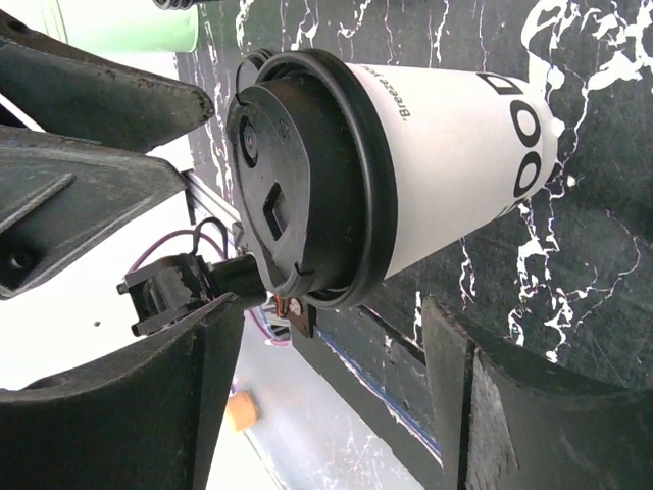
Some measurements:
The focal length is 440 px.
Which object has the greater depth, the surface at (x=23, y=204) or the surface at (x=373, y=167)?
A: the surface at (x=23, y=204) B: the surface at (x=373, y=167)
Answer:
A
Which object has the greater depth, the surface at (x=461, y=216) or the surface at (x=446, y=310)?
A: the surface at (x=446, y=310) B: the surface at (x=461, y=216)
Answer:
B
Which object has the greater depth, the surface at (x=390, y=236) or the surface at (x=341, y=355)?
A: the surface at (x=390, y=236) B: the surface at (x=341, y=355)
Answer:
B
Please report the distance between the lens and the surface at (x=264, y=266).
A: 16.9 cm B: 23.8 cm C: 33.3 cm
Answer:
A
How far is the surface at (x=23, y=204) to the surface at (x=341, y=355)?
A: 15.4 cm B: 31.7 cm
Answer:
B
